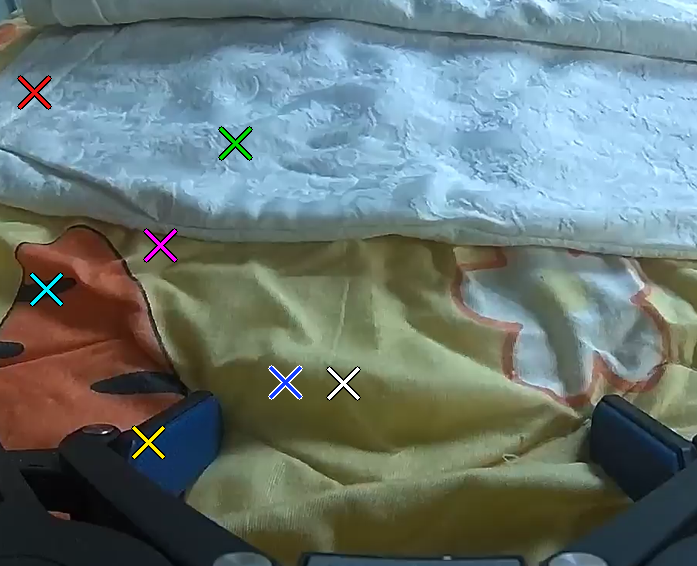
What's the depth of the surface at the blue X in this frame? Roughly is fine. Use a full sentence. From where the picture was taken, the surface at the blue X is about 146 millimeters away.
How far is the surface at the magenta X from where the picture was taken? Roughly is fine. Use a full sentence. The photo places the surface at the magenta X at a depth of 186 millimeters.
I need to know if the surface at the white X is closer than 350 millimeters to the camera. Yes
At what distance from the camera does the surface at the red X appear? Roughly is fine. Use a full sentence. The surface at the red X appears at a camera distance of 264 millimeters.
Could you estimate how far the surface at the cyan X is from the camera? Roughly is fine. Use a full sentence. In camera coordinates, the surface at the cyan X has a depth of 175 millimeters.
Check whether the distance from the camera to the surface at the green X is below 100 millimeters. No
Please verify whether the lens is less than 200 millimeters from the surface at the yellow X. Yes
